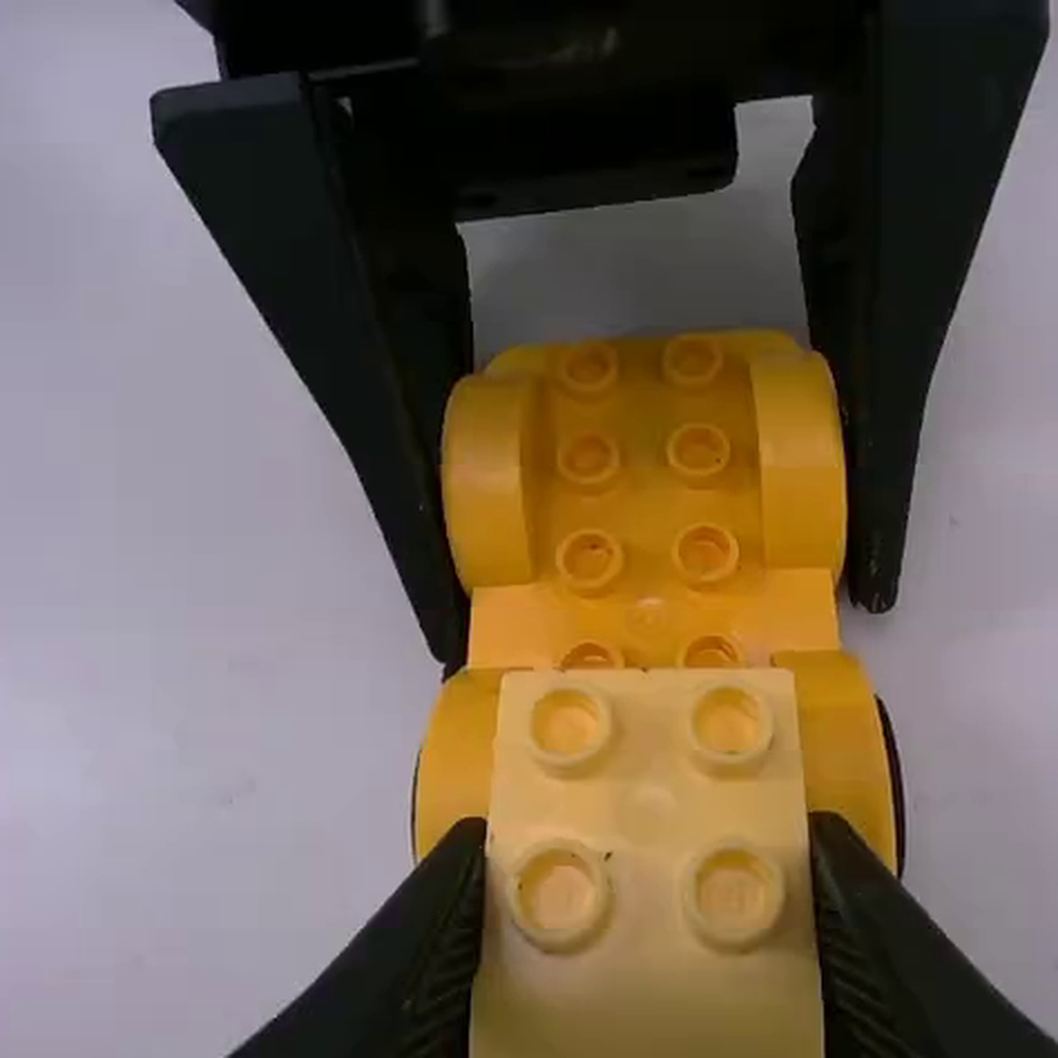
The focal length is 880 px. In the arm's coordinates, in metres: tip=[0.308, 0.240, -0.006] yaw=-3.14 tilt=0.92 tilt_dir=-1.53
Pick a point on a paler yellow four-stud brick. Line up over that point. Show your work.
Paler yellow four-stud brick: at (648, 860)
Where the gripper would land: (660, 867)
Gap right in the image: about -0.001 m
Gap up in the image: about -0.001 m
Image right, in the arm's axes = (cos(yaw), sin(yaw)) = (cos(-3.14), sin(-3.14)) = (-1.000, -0.002)
Image up, in the arm's axes = (-sin(yaw), cos(yaw)) = (0.002, -1.000)
Move = gap right * image right + gap up * image up = -0.001 * (-1.000, -0.002) + (-0.001) * (0.002, -1.000) = (0.001, 0.001) m
New position = tip + move = (0.308, 0.240) + (0.001, 0.001) = (0.309, 0.241) m
Length of the move = sqrt(0.001^2 + 0.001^2) = 0.001 m
Lined up already (within 0.02 m)? 0.001 < 0.02, so yes
